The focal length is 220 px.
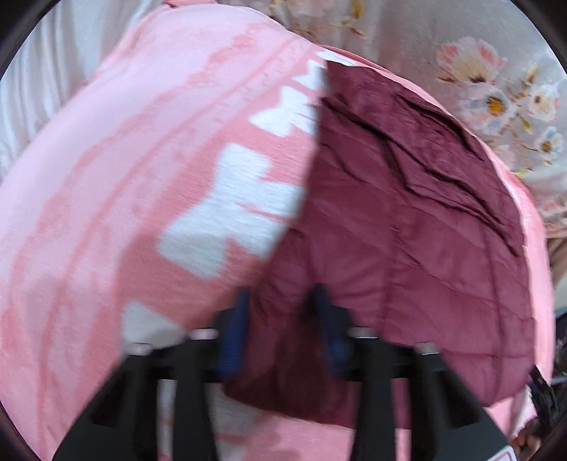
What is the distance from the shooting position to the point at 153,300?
11.0 centimetres

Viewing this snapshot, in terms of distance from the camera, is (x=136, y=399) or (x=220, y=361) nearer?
(x=136, y=399)

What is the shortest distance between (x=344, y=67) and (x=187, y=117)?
11.95 inches

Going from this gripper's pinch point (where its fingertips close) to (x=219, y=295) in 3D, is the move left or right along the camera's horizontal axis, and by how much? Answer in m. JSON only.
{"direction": "left", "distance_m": 0.038}

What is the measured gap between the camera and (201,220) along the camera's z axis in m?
0.142

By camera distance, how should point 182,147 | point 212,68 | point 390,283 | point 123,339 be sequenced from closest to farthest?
point 123,339
point 390,283
point 182,147
point 212,68

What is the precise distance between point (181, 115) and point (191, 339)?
0.217m

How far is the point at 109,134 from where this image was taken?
0.156m

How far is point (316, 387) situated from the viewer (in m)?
0.099

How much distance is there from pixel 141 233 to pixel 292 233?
10.3cm

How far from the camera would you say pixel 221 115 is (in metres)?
0.199

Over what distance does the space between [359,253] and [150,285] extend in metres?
0.137

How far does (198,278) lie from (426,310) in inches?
6.16

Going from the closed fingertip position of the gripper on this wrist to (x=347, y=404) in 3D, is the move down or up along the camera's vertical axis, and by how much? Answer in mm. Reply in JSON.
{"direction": "down", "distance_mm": 59}

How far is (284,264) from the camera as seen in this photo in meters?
0.131

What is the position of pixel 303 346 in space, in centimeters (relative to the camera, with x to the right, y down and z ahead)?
(1.1, 6.0, 11.1)

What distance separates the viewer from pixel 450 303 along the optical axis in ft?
0.443

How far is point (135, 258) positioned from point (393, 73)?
672 mm

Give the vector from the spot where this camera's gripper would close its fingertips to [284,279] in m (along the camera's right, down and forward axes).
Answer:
(0.000, -0.010, -0.004)

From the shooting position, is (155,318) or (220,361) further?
(155,318)

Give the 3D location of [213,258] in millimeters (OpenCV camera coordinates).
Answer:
(-45, 13, 132)

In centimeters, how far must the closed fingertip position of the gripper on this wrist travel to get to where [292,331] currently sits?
2.4

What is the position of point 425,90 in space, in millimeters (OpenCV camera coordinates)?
(398, -415, 416)

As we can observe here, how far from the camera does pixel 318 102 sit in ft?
0.862

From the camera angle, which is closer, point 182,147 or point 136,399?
point 136,399

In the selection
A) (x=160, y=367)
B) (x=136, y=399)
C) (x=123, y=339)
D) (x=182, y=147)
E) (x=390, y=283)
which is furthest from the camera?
(x=182, y=147)

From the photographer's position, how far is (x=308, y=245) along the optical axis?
0.139 meters
